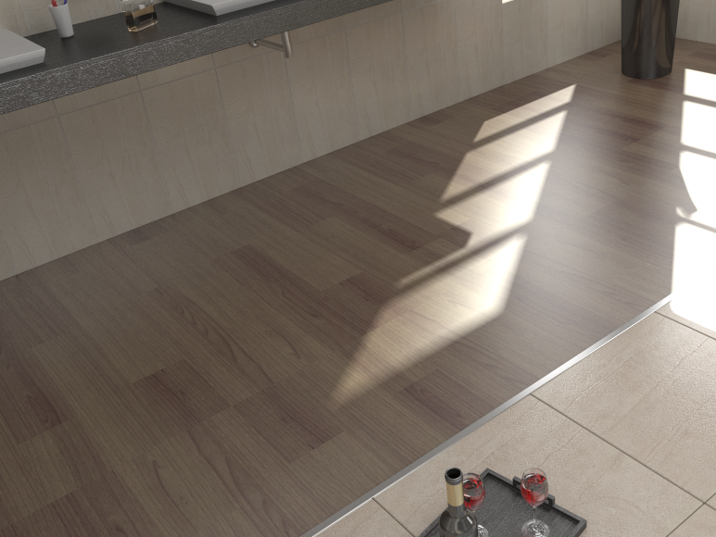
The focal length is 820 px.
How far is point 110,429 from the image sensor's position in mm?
2149

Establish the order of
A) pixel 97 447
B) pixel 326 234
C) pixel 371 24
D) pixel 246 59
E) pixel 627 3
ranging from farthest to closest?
1. pixel 627 3
2. pixel 371 24
3. pixel 246 59
4. pixel 326 234
5. pixel 97 447

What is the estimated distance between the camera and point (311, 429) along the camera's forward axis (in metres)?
2.05

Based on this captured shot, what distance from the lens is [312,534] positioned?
1.76 m

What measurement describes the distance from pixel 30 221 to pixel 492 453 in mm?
1862

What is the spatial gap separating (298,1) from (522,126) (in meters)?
1.31

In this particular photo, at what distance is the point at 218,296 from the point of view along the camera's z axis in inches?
104

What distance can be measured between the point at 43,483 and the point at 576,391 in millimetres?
1319

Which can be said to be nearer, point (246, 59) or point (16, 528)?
point (16, 528)

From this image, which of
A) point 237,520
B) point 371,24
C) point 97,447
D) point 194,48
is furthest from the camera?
point 371,24

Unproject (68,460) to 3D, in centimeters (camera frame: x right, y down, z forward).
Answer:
(-72, 47, 206)

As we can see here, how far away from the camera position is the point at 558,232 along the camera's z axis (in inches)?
107

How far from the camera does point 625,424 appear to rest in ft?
6.32

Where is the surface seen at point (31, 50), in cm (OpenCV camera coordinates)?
(-93, -62, 234)

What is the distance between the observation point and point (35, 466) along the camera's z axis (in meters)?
2.06

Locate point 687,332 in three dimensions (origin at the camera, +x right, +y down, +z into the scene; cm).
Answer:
(89, 17, 219)

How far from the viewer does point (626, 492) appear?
5.75 ft

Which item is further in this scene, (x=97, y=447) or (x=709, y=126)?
(x=709, y=126)

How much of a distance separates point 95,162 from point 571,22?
8.29 ft

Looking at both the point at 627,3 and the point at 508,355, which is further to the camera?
the point at 627,3

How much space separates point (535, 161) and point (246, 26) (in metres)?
1.29

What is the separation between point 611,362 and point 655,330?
19 cm

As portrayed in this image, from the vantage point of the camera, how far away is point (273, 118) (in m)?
3.33
